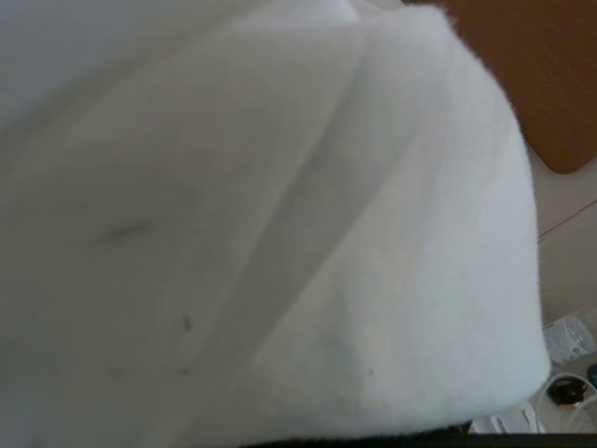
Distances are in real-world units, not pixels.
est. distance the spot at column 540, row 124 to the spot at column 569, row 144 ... 0.063 m.
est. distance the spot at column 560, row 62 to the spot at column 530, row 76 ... 0.050 m.
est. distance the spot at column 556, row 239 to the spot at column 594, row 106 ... 0.257 m.
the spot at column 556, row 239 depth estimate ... 0.791 m.
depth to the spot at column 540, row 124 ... 0.753 m.
